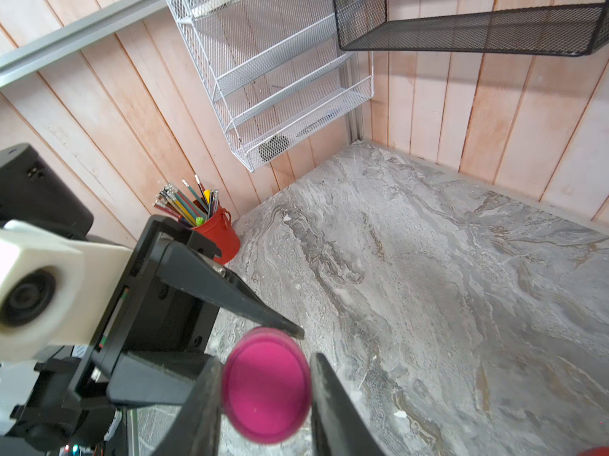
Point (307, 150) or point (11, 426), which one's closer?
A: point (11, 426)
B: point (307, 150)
A

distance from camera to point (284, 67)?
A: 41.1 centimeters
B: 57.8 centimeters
B

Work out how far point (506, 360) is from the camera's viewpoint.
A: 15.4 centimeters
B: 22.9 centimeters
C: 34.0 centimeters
C

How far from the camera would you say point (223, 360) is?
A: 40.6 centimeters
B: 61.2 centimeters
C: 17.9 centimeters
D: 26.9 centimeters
A

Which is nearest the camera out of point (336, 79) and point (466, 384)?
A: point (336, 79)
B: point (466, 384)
B

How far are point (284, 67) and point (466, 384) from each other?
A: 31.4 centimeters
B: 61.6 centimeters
B

